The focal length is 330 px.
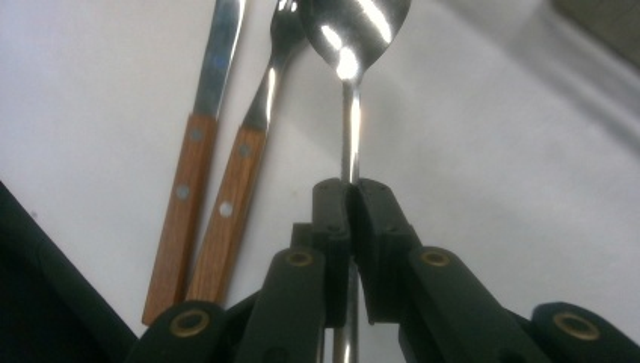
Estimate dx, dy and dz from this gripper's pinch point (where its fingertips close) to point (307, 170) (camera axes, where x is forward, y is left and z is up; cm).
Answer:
(4.2, 1.5, 1.2)

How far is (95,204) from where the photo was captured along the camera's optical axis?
16.6 centimetres

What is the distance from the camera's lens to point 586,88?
0.470ft

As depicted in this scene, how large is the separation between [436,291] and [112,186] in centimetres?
16.7

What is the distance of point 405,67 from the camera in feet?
0.507

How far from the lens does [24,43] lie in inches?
7.17

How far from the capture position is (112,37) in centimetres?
17.6

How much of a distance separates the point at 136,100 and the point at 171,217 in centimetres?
6.8

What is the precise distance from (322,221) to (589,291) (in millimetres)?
130

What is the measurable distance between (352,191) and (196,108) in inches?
4.06

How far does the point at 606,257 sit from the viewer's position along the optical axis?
136 mm

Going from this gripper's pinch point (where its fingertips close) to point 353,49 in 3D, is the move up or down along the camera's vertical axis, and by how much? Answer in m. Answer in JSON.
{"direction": "up", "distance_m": 0.040}

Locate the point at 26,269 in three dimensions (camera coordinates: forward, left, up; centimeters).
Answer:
(16.7, 15.0, -4.5)

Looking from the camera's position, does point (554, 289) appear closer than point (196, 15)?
Yes

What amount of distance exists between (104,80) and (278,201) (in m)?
0.115

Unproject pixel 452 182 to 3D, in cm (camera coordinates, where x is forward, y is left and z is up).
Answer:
(14.6, -5.9, 0.0)

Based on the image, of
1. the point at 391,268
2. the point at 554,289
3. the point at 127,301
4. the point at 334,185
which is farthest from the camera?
the point at 127,301

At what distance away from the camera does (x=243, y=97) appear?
163 mm

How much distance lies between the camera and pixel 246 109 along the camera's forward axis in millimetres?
162

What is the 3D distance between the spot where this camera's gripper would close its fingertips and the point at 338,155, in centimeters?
4.6

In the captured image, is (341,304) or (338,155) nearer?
(341,304)

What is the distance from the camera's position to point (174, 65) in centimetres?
16.9

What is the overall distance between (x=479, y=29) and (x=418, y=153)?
0.065 m

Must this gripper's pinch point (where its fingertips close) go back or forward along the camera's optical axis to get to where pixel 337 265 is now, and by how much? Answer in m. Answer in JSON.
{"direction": "back", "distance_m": 0.040}

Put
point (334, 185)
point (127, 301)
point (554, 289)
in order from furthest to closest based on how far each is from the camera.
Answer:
point (127, 301)
point (554, 289)
point (334, 185)

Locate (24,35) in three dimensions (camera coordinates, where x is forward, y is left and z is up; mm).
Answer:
(183, 165, 81)

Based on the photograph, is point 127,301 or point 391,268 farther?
point 127,301
